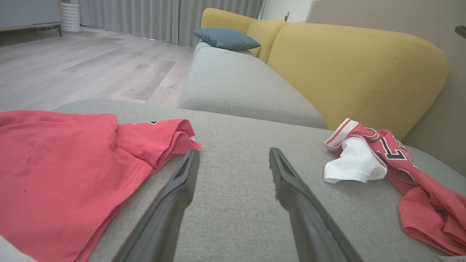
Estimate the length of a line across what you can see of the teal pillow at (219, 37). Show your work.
Physical size ≈ 65.8 cm
Edge pixels: (193, 31), (260, 46)
Apparent size = √((260 − 193)² + (46 − 31)²) = 69 px
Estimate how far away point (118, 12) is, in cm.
290.6
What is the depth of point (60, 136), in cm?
20.0
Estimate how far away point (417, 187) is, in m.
0.275
